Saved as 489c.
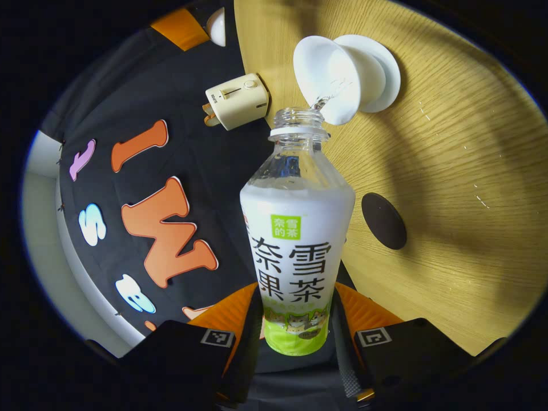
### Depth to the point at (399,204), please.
About 18.8 cm

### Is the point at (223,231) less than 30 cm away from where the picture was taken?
Nope

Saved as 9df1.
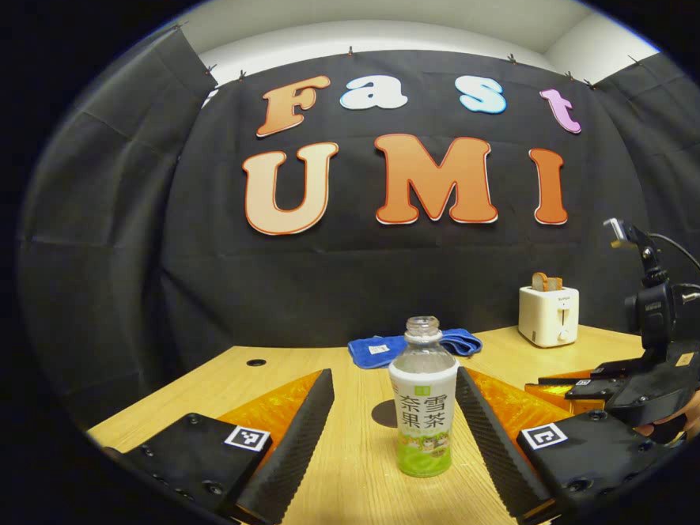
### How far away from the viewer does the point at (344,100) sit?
About 64.8 cm

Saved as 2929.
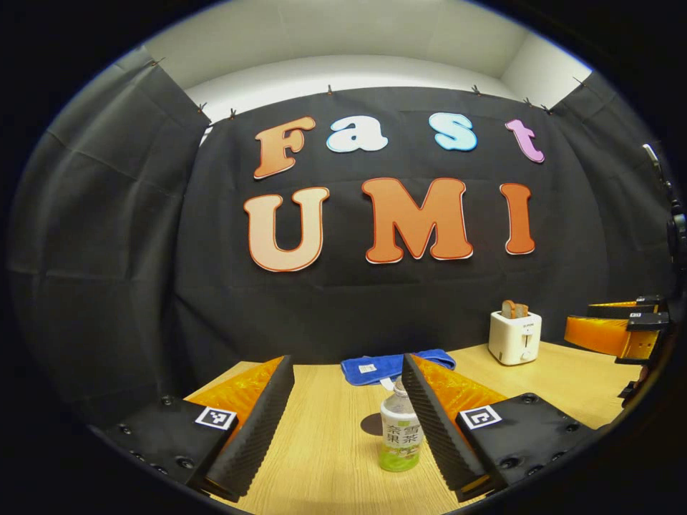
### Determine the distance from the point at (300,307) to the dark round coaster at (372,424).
About 45.0 cm

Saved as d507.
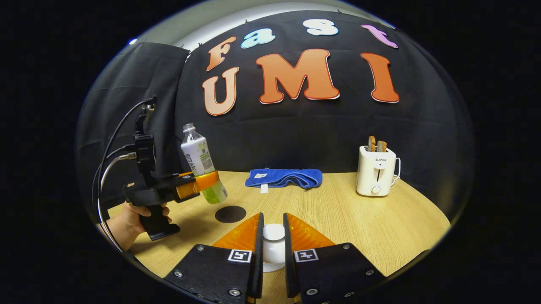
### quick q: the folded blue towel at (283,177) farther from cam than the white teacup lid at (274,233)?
Yep

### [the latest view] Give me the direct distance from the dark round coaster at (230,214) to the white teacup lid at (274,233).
About 30.3 cm

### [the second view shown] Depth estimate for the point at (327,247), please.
About 66.9 cm

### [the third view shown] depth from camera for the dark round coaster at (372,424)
About 34.9 cm

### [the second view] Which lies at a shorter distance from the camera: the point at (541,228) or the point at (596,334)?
The point at (596,334)

